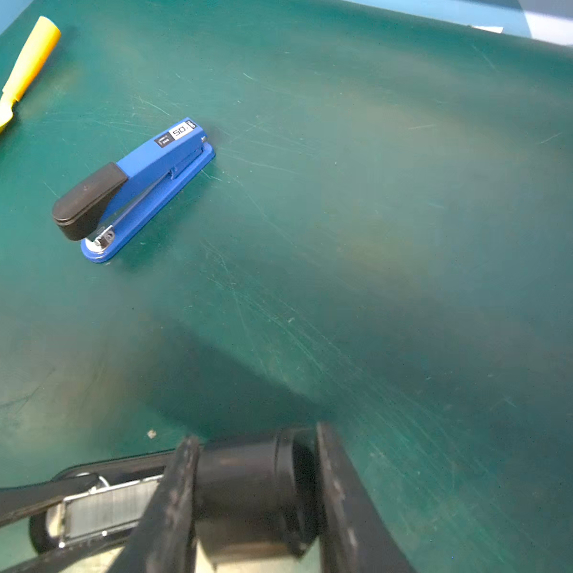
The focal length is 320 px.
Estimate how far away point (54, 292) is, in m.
0.29
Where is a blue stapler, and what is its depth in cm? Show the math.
Location: (116, 199)
Endpoints: (72, 240), (193, 122)
Size in the image = √((193 - 72)² + (240 - 122)²) = 169 px
Real size ≈ 14.2 cm
Distance from the camera = focal length · real size / size in the image = 320 · 14.2 / 169 = 26.9 cm
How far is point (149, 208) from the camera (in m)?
0.30
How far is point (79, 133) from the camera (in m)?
0.36
